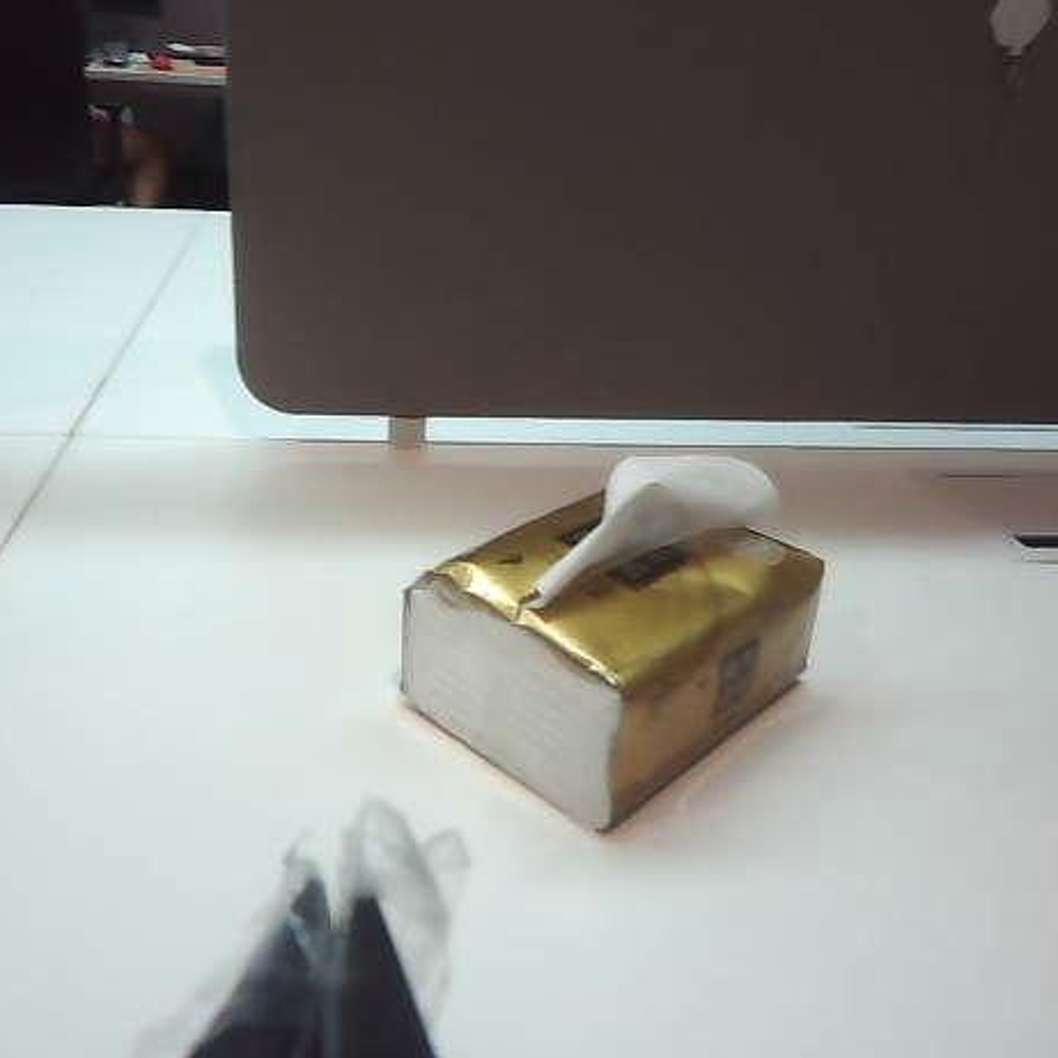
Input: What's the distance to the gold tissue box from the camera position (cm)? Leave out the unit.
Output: 32.6
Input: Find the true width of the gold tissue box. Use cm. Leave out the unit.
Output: 13.2
